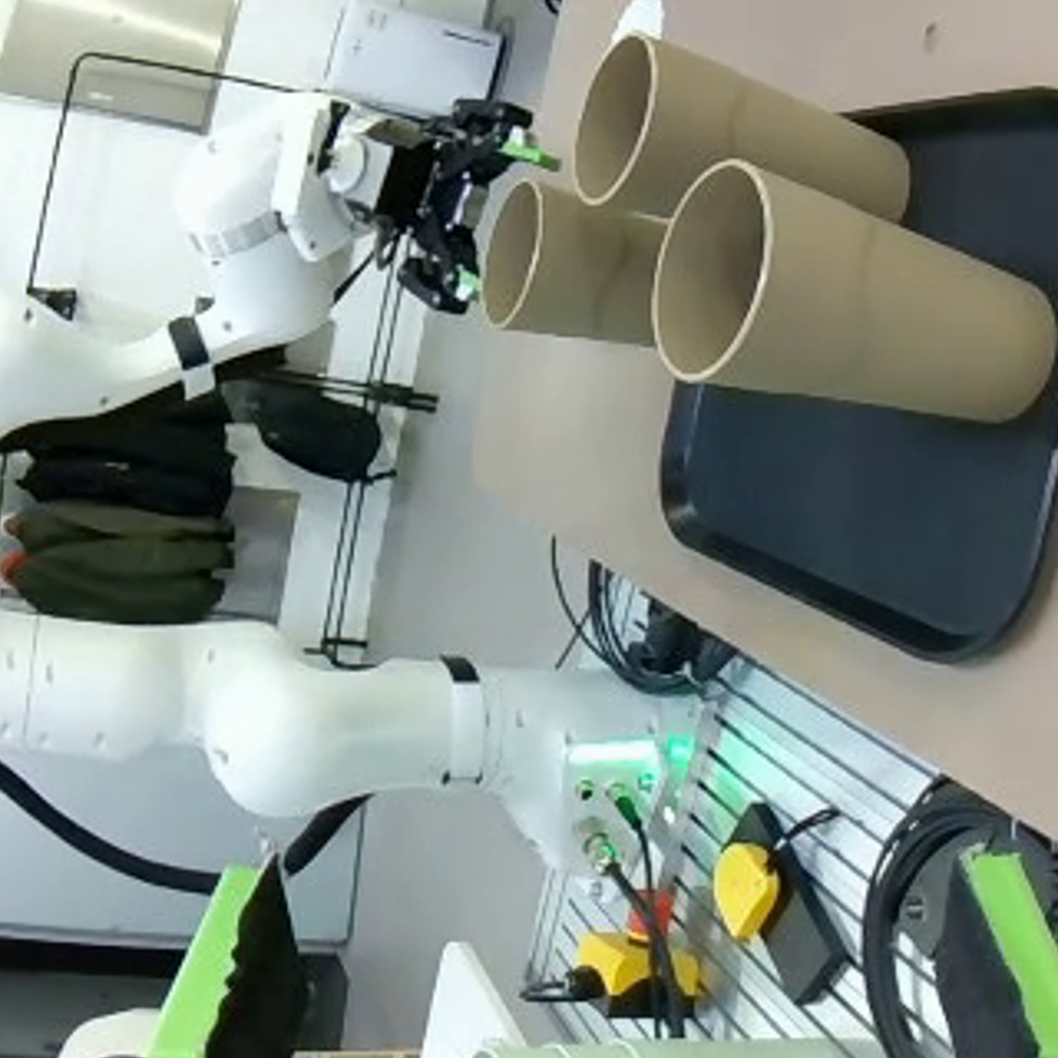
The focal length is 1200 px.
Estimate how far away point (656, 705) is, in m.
1.005
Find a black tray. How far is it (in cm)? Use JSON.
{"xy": [900, 524], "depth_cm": 57.1}
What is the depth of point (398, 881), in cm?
408.6
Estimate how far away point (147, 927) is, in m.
4.470
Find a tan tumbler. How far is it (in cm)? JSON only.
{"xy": [791, 292], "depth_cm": 41.2}
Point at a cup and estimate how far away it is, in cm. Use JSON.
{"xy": [570, 266], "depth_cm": 62.3}
